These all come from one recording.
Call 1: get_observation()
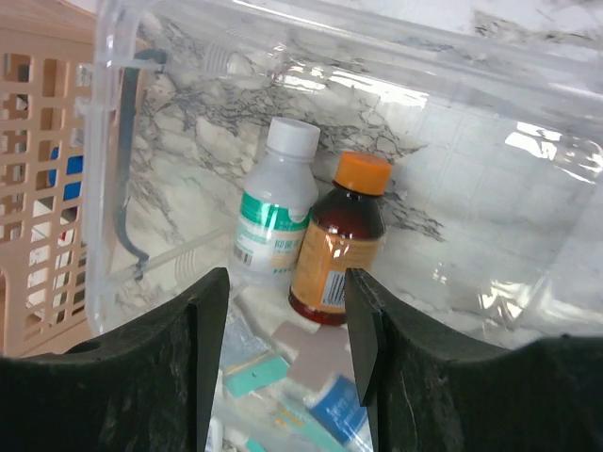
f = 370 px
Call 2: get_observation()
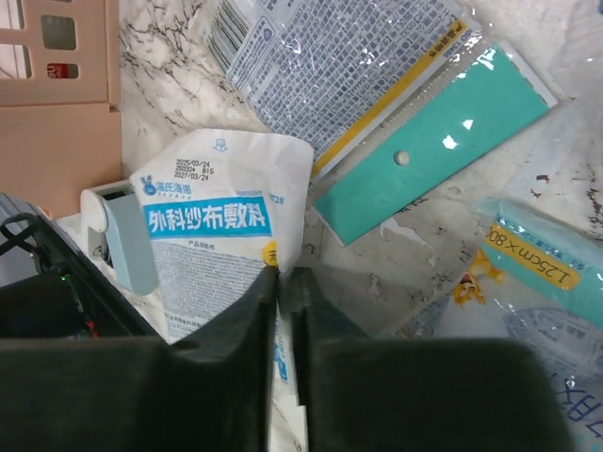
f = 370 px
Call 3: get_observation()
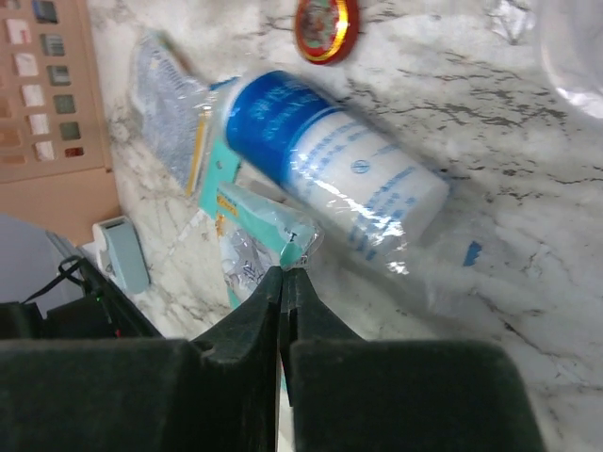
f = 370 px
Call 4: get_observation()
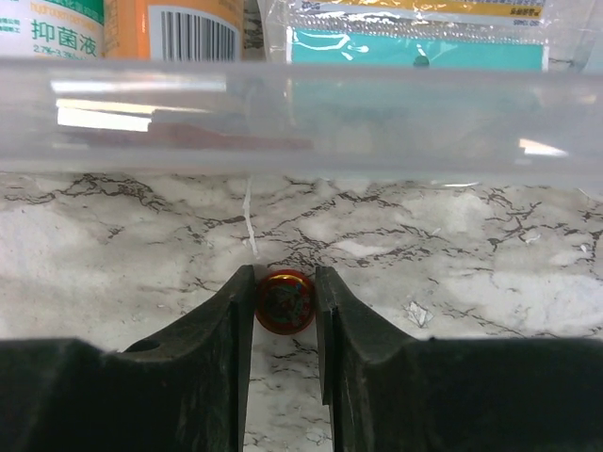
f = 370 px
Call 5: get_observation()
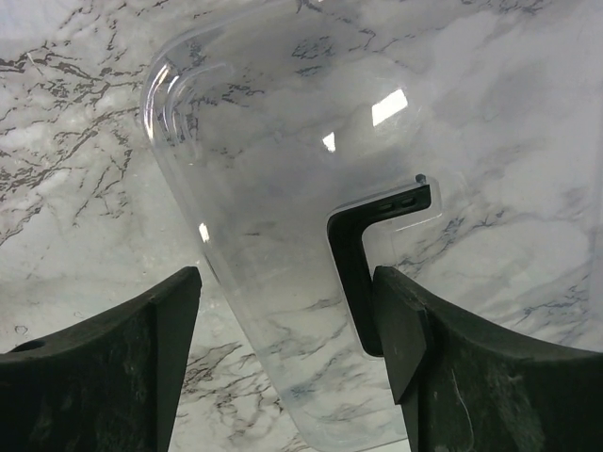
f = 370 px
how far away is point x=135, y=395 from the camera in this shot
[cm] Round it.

9 centimeters

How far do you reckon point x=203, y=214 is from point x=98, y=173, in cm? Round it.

4 centimeters

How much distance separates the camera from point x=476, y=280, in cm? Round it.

18 centimeters

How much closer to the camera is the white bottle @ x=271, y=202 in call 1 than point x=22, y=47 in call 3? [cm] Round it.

4 centimeters

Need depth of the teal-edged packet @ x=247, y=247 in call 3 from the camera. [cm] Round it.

17 centimeters

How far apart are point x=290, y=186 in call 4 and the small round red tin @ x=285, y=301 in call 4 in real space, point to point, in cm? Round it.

5 centimeters

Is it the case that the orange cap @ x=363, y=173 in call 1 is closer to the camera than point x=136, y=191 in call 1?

yes

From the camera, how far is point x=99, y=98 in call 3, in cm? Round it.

29 centimeters

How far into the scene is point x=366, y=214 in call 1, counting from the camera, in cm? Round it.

20 centimeters

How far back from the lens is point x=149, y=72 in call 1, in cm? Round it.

27 centimeters

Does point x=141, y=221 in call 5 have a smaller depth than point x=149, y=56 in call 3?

yes

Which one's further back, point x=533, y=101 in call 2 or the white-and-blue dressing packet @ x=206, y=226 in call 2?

the white-and-blue dressing packet @ x=206, y=226 in call 2

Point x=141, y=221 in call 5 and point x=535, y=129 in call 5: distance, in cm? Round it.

16 centimeters

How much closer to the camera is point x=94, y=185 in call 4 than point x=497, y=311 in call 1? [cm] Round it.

7 centimeters

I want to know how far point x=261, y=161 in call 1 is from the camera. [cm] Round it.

22 centimeters

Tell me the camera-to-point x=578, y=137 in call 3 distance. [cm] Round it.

9 centimeters

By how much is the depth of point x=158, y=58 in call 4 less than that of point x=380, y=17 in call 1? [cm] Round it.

10 centimeters

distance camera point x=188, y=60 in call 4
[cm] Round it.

10 centimeters

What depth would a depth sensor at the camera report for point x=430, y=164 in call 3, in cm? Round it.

12 centimeters

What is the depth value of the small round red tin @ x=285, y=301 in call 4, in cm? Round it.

15 centimeters

